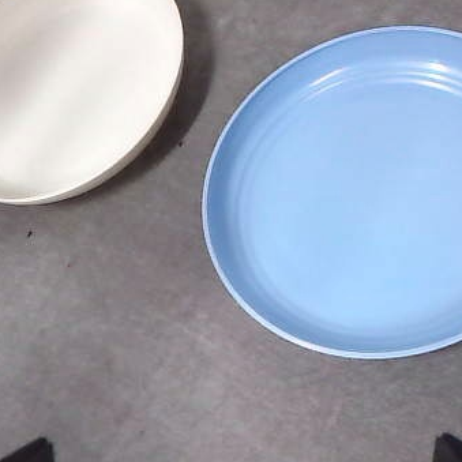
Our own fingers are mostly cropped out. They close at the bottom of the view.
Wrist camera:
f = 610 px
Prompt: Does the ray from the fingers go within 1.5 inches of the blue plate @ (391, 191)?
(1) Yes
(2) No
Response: 2

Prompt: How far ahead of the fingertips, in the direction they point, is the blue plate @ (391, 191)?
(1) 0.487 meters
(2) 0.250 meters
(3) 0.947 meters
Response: 2

